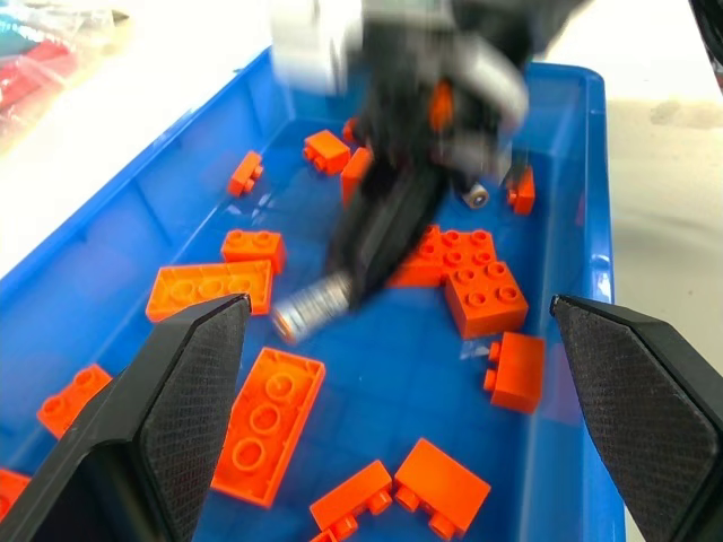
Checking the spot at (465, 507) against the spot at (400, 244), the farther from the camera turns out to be the spot at (400, 244).
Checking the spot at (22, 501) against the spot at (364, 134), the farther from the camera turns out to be the spot at (364, 134).
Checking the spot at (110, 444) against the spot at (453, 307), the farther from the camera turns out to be the spot at (453, 307).
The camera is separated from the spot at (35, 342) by 0.19 m.
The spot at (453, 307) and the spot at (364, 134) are 0.09 m apart.
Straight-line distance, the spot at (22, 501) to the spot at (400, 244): 0.15 m.
